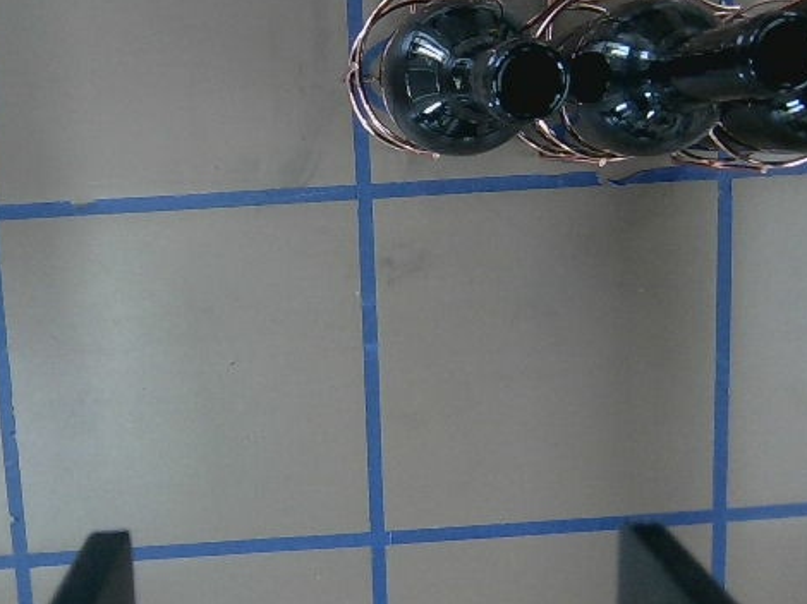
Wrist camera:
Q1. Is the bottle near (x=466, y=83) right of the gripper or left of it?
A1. right

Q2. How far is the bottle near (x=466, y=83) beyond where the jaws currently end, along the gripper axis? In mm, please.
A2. 159 millimetres

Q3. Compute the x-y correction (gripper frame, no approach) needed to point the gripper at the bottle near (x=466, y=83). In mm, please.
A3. 47 millimetres right; 105 millimetres up

